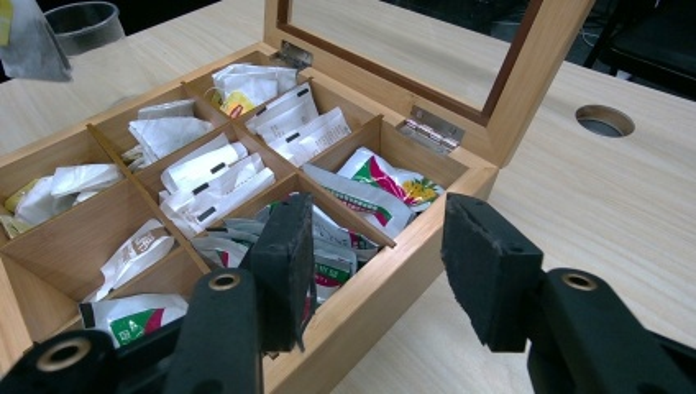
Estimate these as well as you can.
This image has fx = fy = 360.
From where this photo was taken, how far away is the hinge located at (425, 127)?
Around 22.3 cm.

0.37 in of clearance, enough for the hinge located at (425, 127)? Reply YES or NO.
NO

